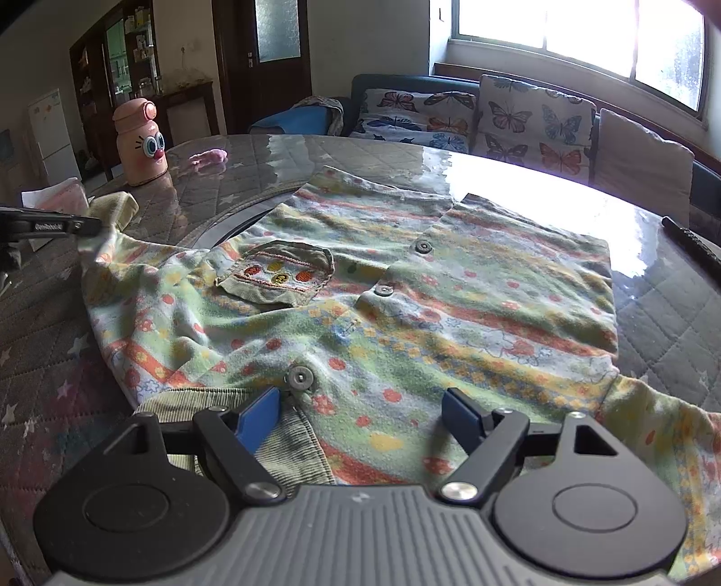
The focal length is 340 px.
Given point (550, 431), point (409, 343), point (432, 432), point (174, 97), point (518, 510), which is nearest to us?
point (518, 510)

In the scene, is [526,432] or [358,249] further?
[358,249]

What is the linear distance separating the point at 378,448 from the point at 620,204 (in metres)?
0.510

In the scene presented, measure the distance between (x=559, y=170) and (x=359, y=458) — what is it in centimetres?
167.4

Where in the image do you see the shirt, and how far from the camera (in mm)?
[405, 293], 230 mm

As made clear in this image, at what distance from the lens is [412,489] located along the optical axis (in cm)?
5.5

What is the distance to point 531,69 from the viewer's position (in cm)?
163.5

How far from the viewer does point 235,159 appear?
48.6 cm

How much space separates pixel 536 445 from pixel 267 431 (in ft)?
0.316

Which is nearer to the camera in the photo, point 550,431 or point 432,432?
point 550,431

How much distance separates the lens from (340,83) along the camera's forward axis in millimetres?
1763

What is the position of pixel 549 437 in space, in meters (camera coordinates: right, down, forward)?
(0.055, 0.037, 0.081)

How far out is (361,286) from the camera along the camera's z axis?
0.792 feet

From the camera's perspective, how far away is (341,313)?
21.0 centimetres

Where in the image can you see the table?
(667, 307)

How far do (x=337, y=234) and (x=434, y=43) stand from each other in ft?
6.547

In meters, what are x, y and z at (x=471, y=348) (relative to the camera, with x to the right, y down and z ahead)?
(0.065, 0.022, 0.190)

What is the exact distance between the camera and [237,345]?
0.198m

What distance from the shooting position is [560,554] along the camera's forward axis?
3.4 cm
